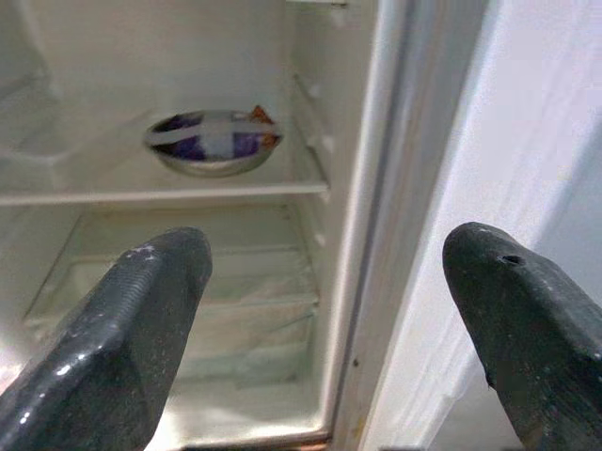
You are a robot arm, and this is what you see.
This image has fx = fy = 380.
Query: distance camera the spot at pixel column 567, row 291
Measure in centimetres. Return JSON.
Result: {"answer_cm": 6.6}
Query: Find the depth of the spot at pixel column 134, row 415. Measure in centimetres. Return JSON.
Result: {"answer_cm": 6.4}
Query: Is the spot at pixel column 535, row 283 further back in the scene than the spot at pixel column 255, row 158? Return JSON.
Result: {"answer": false}
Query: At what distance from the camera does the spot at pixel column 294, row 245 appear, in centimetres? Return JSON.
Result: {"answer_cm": 63.1}
